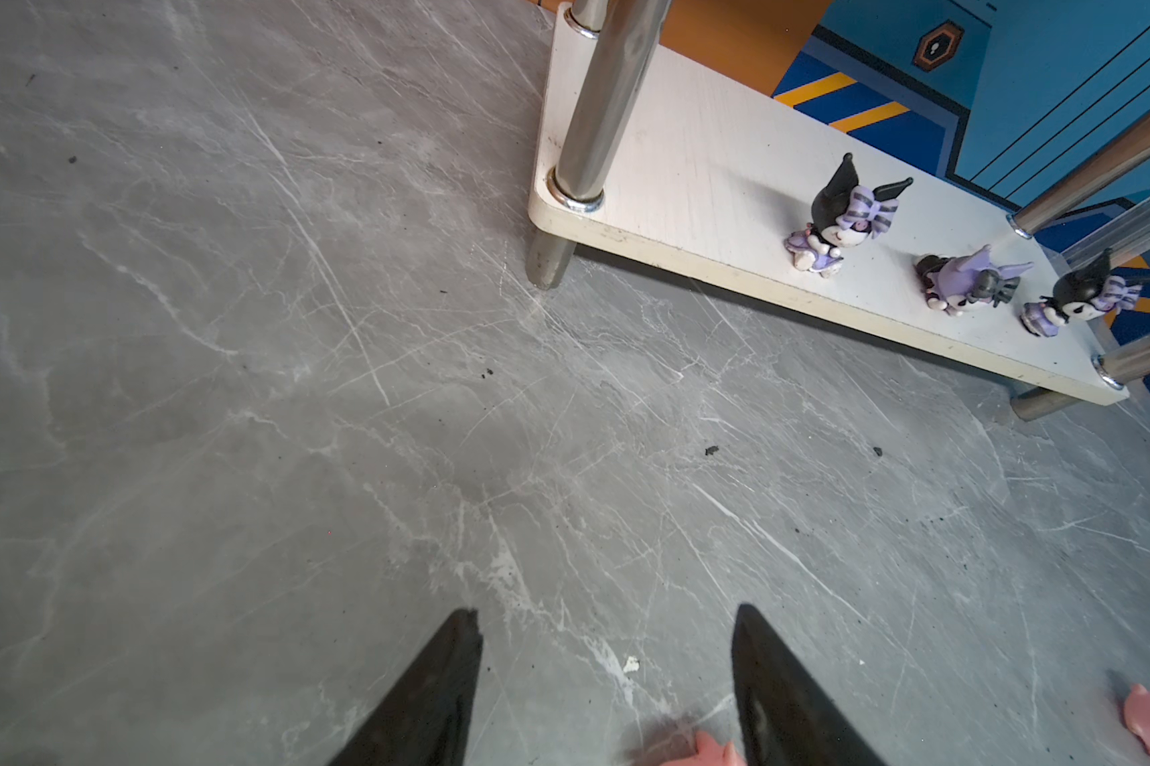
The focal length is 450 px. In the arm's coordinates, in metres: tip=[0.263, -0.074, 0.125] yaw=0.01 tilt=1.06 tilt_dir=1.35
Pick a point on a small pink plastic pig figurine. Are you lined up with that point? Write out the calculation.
Small pink plastic pig figurine: at (712, 758)
Where the gripper would land if lowered vertically: (495, 653)
Gap right in the image ≈ 0.084 m
Gap up in the image ≈ -0.034 m
Image right, in the arm's axes = (cos(yaw), sin(yaw)) = (cos(0.01), sin(0.01)) = (1.000, 0.010)
Image up, in the arm's axes = (-sin(yaw), cos(yaw)) = (-0.010, 1.000)
Move = gap right × image right + gap up × image up = 0.084 × (1.000, 0.010) + (-0.034) × (-0.010, 1.000) = (0.084, -0.033) m
New position = tip + move = (0.263, -0.074) + (0.084, -0.033) = (0.347, -0.107) m
Distance to move = √(0.084² + (-0.033)²) = 0.090 m
Lined up (within 0.02 m)? 0.090 ≥ 0.02, so no
